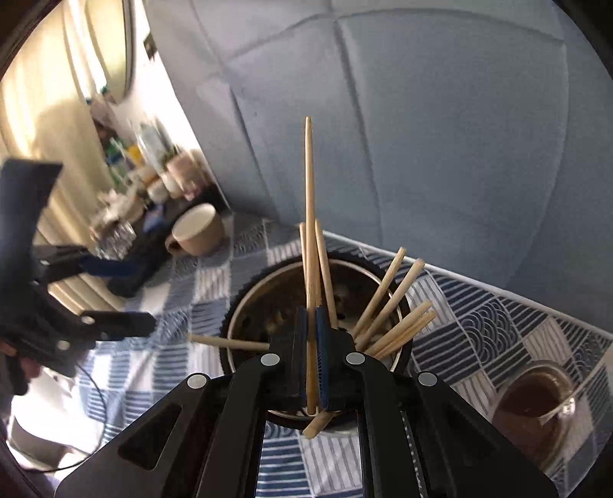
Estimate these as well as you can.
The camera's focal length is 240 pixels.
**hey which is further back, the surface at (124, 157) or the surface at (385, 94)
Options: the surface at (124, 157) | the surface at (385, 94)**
the surface at (124, 157)

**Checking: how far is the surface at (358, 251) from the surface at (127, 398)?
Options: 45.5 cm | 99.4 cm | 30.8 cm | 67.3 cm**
45.5 cm

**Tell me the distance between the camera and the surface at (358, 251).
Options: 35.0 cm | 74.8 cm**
35.0 cm

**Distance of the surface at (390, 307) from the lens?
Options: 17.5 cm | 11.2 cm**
11.2 cm

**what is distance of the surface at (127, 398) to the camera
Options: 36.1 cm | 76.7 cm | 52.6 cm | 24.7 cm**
24.7 cm

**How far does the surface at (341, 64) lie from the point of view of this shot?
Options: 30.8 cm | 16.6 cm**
16.6 cm

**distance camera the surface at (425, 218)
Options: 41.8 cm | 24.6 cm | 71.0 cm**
24.6 cm

